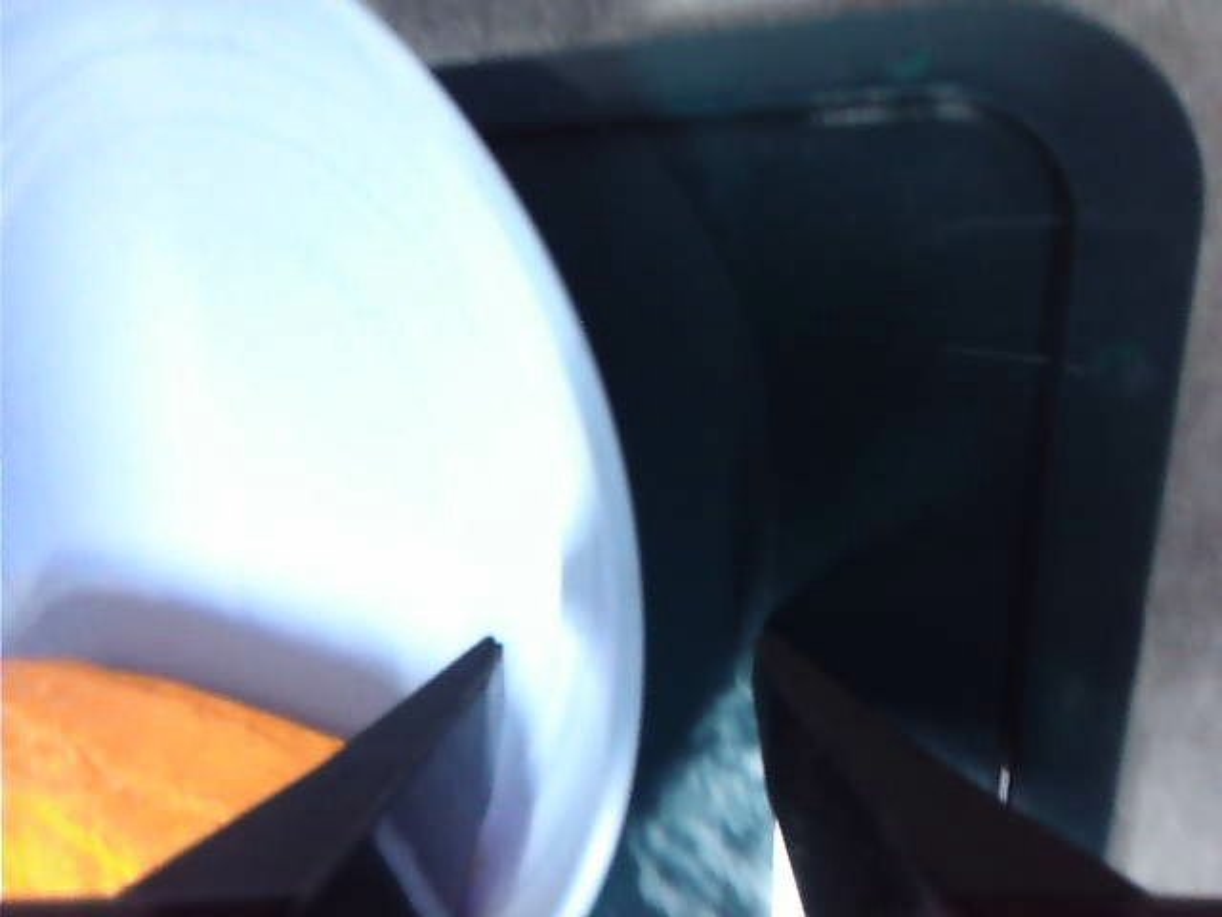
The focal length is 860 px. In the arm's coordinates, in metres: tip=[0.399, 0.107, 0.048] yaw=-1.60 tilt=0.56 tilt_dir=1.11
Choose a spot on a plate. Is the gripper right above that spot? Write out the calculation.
Plate: pixel (287, 383)
Spot straight below the gripper: (648, 652)
Gap right in the picture ≈ -0.073 m
Gap up in the picture ≈ 0.037 m
Picture right, in the arm's axes = (cos(yaw), sin(yaw)) = (cos(-1.60), sin(-1.60)) = (-0.029, -1.000)
Picture up, in the arm's axes = (-sin(yaw), cos(yaw)) = (1.000, -0.029)
Move = gap right * picture right + gap up * picture up = -0.073 * (-0.029, -1.000) + 0.037 * (1.000, -0.029) = (0.039, 0.072) m
New position = tip + move = (0.399, 0.107) + (0.039, 0.072) = (0.438, 0.179) m
Distance to move = sqrt(0.039^2 + 0.072^2) = 0.082 m
Lined up (within 0.02 m)? 0.082 >= 0.02, so no
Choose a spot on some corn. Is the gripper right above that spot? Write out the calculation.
Corn: pixel (115, 765)
Spot straight below the gripper: (648, 652)
Gap right in the picture ≈ -0.086 m
Gap up in the picture ≈ -0.028 m
Picture right, in the arm's axes = (cos(yaw), sin(yaw)) = (cos(-1.60), sin(-1.60)) = (-0.029, -1.000)
Picture up, in the arm's axes = (-sin(yaw), cos(yaw)) = (1.000, -0.029)
Move = gap right * picture right + gap up * picture up = -0.086 * (-0.029, -1.000) + (-0.028) * (1.000, -0.029) = (-0.026, 0.087) m
New position = tip + move = (0.399, 0.107) + (-0.026, 0.087) = (0.373, 0.194) m
Distance to move = sqrt((-0.026)^2 + 0.087^2) = 0.091 m
Lined up (within 0.02 m)? 0.091 >= 0.02, so no
